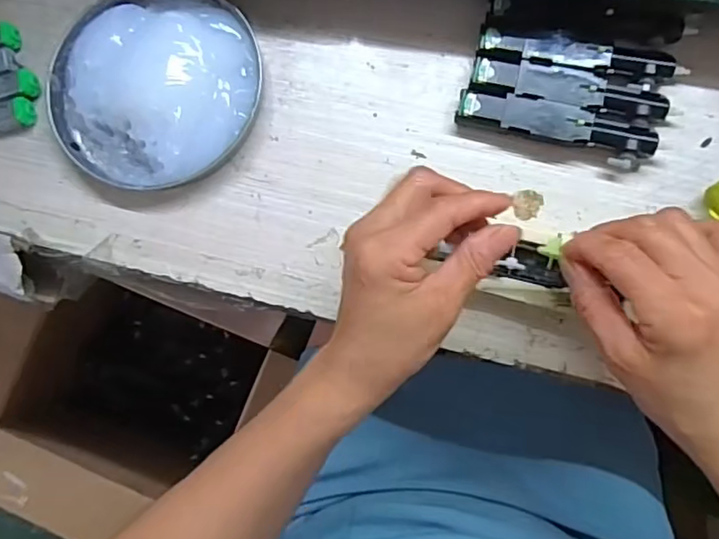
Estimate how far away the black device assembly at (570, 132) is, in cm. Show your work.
Edges: (459, 97), (654, 154)
Actual size ≈ 12.8 cm
Size in the image = √((654 - 459)² + (154 - 97)²) = 203 px
Focal length ≈ 580 px
Distance from the camera = focal length · actual size / size in the image = 580 · 12.8 / 203 = 36.6 cm
